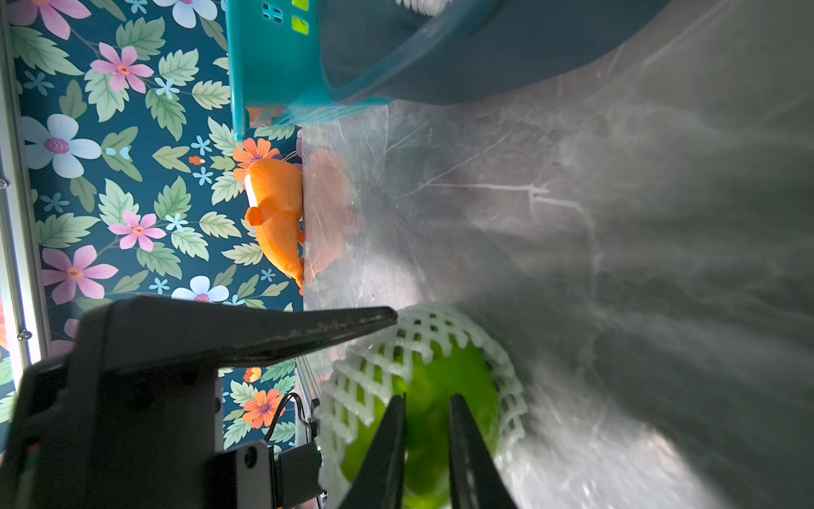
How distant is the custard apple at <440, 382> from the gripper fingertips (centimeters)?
1.0 centimeters
